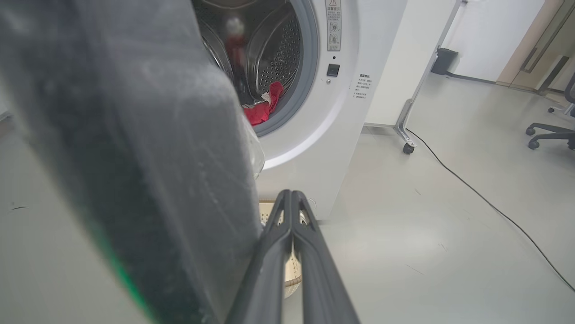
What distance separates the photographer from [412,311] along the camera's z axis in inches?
19.44

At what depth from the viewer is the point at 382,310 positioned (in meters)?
0.484
